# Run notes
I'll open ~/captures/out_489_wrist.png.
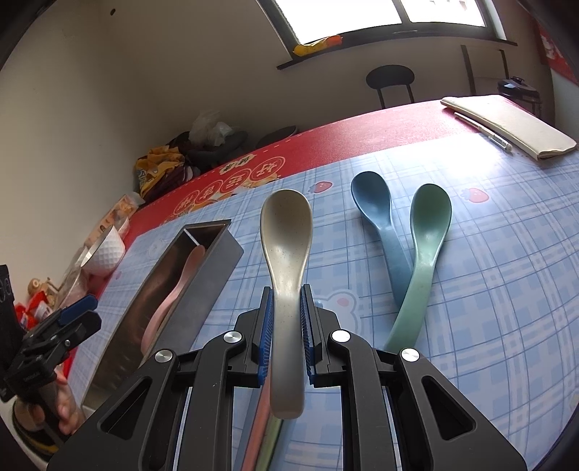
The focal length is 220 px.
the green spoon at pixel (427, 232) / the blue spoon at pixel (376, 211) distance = 5.3 cm
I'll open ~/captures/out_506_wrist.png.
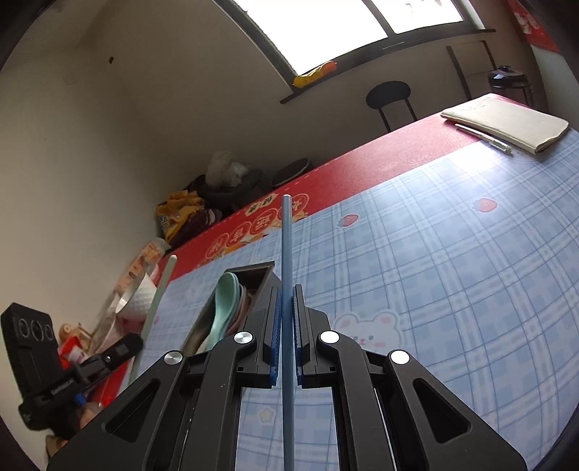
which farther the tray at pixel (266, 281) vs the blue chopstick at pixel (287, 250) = The tray
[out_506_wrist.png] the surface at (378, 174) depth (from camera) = 33.3 cm
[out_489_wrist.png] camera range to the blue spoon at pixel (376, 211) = 18.5 cm
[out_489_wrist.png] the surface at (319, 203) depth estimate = 24.9 cm
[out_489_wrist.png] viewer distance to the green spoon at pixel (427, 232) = 14.3 cm
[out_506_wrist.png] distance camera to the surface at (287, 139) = 114.3 cm
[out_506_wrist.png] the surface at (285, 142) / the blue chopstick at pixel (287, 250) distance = 114.2 cm
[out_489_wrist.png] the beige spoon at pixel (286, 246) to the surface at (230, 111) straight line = 122.0 cm
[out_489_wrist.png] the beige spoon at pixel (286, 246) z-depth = 14.2 cm
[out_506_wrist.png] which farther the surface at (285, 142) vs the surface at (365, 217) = The surface at (285, 142)
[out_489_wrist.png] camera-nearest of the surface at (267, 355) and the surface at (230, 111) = The surface at (267, 355)
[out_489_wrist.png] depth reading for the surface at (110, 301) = 32.8 cm
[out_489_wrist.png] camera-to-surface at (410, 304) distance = 10.9 cm
